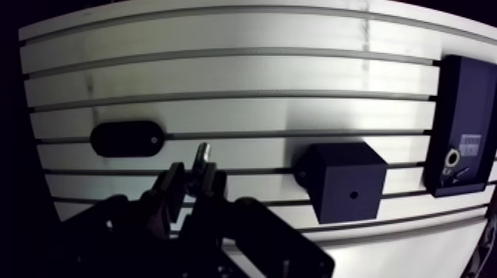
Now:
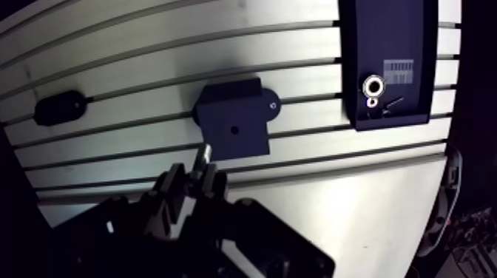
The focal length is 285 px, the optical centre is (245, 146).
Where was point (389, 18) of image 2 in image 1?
[471, 98]
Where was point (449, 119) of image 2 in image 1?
[493, 186]
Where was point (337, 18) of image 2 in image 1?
[435, 93]
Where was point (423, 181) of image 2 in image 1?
[466, 241]
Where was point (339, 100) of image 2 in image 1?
[421, 168]
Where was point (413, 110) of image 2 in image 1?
[473, 179]
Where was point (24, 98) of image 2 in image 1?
[76, 117]
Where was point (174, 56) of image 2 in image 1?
[288, 107]
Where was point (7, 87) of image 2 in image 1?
[55, 99]
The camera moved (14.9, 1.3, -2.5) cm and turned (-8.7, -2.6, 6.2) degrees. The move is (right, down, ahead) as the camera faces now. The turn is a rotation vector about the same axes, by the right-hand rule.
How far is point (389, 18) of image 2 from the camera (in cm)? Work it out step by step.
Same point in image 1: (471, 98)
Lens distortion: too large to triangulate
Estimated depth ≈ 31.1 cm
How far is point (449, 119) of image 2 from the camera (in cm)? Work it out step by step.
Same point in image 1: (493, 186)
Lens distortion: too large to triangulate
Estimated depth ≈ 38.9 cm
